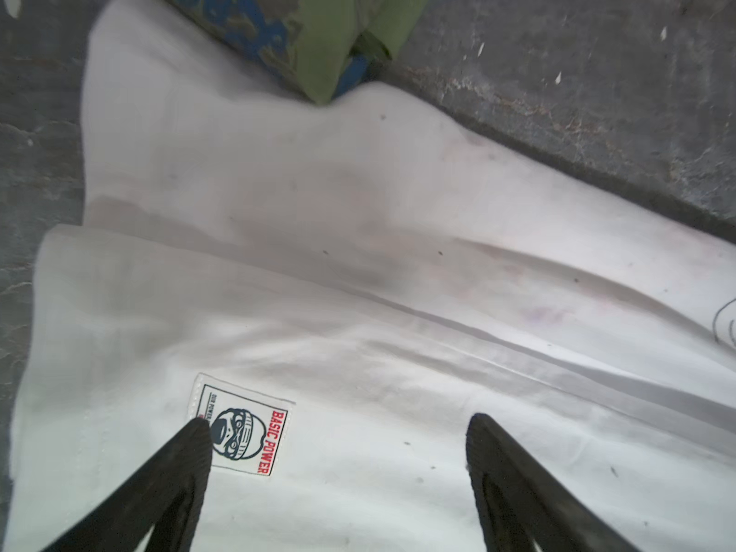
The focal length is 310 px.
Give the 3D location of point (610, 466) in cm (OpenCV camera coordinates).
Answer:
(12.0, 8.9, 17.1)

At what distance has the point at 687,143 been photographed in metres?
0.166

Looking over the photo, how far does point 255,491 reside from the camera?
13.8 cm

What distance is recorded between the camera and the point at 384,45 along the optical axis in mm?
113

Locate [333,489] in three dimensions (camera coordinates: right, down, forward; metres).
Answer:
(-0.017, 0.092, 0.146)

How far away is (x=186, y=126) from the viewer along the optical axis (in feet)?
0.355

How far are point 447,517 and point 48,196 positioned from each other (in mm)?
218

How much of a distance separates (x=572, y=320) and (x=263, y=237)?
0.146 metres

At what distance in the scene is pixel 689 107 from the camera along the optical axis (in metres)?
0.163

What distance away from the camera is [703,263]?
169 millimetres

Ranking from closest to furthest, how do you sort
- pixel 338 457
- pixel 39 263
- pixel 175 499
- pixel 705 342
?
pixel 175 499
pixel 39 263
pixel 338 457
pixel 705 342

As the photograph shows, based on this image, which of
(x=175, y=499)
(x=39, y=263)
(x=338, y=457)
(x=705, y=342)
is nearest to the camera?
(x=175, y=499)

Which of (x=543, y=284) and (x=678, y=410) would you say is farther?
(x=678, y=410)

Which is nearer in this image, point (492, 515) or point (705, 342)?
point (492, 515)

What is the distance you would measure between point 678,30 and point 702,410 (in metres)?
0.177

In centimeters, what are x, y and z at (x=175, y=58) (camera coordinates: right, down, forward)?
(-7.1, -7.5, 10.5)

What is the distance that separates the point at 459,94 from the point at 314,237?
85mm

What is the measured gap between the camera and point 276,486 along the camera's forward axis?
0.458 ft

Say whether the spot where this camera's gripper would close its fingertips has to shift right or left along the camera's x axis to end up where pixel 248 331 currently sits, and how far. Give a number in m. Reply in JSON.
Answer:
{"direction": "left", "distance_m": 0.040}

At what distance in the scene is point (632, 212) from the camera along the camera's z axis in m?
0.160

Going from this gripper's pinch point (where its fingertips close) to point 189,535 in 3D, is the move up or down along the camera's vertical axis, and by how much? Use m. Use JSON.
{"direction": "down", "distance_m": 0.017}

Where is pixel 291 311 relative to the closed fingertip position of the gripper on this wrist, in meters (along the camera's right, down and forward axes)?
(-0.023, -0.034, 0.034)

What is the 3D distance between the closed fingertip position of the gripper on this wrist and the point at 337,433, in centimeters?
5.1

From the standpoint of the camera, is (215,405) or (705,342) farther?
(705,342)

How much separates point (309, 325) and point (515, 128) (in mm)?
122

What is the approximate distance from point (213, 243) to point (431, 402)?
11.8 cm

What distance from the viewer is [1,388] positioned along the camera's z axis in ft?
0.357
